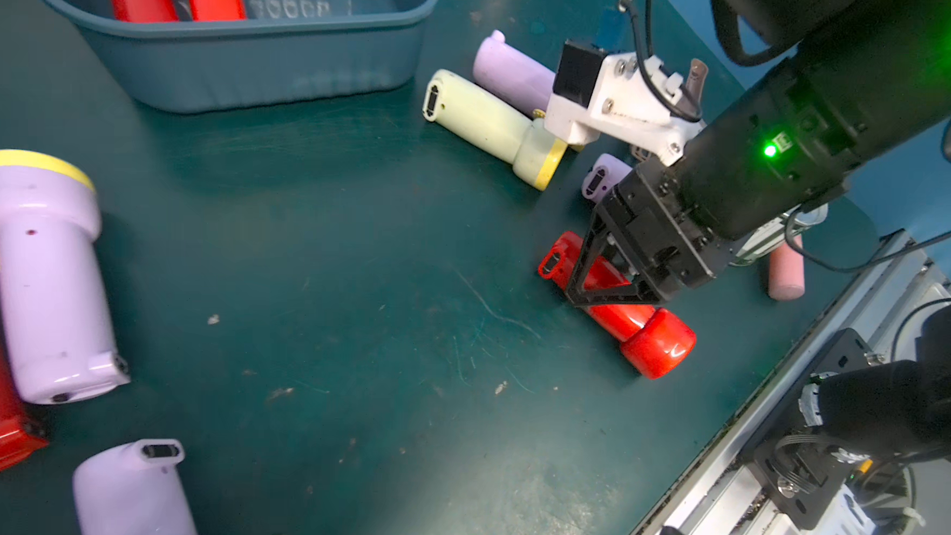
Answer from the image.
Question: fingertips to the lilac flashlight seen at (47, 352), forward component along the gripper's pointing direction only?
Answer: 79 millimeters

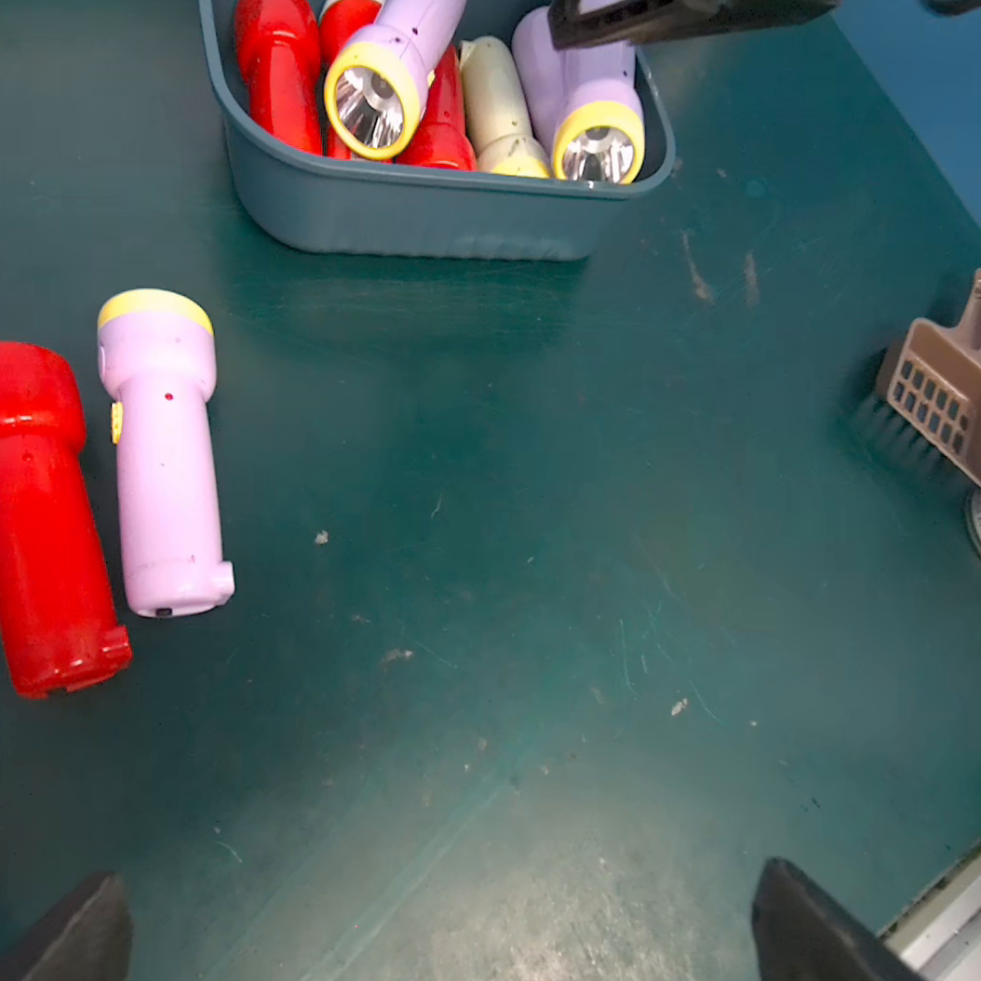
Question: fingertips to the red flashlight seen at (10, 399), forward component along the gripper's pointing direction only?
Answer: 149 millimeters

